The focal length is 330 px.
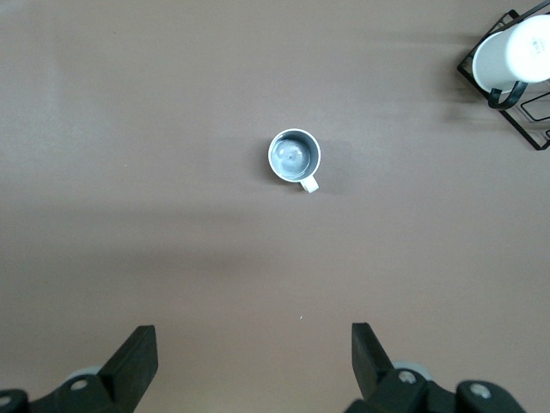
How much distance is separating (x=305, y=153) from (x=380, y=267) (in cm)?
26.1

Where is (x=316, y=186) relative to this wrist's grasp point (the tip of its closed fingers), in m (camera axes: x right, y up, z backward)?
(0.080, 0.098, -0.423)

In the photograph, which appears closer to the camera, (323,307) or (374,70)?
(374,70)

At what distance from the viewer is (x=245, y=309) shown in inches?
25.44

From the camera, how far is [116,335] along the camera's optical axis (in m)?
0.650

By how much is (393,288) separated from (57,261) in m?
0.648

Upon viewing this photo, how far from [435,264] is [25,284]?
792mm

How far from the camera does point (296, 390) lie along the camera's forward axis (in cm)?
66.8

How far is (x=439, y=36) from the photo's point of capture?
1.923ft

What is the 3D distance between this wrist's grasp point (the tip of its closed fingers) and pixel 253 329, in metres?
0.520

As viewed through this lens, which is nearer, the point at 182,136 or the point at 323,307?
the point at 182,136

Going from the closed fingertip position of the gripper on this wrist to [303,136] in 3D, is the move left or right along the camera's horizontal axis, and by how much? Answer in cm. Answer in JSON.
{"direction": "right", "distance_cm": 5.5}

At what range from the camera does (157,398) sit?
66.7 cm

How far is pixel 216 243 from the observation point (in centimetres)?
63.0

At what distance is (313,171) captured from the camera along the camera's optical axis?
0.549 metres

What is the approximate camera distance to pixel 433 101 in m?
0.601

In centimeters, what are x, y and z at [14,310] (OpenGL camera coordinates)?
(-51.1, -19.9, -64.0)

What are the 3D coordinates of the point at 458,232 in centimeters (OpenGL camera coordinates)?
(34.7, -4.8, -63.2)

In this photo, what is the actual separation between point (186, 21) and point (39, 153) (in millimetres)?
361

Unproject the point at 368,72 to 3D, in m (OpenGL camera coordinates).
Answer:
(0.163, 0.242, -0.594)

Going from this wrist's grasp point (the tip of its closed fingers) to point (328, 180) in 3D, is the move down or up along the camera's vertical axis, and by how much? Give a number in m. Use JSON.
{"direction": "up", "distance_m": 0.111}

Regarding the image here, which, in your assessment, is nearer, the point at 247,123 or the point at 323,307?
the point at 247,123

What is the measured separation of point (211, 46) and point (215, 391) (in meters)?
0.662

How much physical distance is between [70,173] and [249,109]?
350 mm

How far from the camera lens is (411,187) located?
0.620 m
